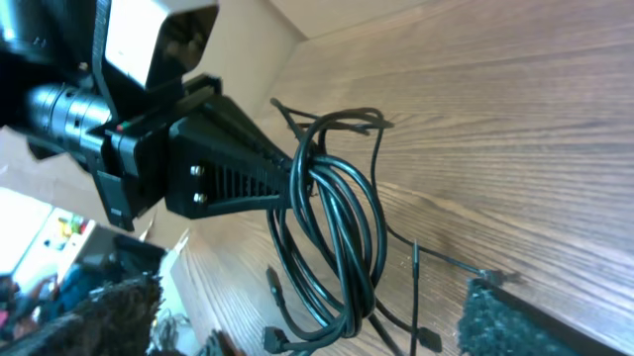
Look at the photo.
Estimate depth: the spot at (x=119, y=15). Report lengths in millimeters. Roughly 135 millimeters
Of the spot at (x=335, y=222) and the spot at (x=401, y=216), which is a longer way from the camera? The spot at (x=401, y=216)
What distance separates the spot at (x=245, y=96) from the spot at (x=274, y=126), in millimeters? Roughly 198 millimeters
Checking: how far is the spot at (x=558, y=208) from the spot at (x=597, y=116), in millimeters? Roughly 104 millimeters
